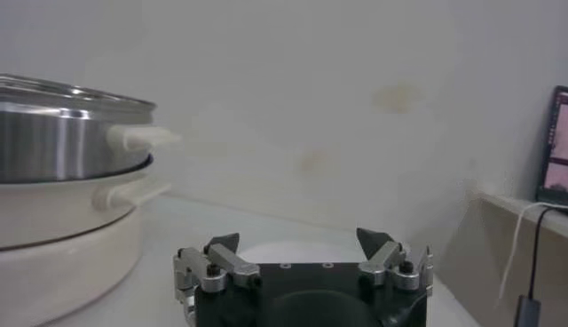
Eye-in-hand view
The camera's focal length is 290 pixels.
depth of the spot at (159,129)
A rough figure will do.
337mm
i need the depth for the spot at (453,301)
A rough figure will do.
470mm
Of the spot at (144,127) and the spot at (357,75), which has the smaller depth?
The spot at (144,127)
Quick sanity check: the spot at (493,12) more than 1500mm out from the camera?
No
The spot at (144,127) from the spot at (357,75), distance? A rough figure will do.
473mm
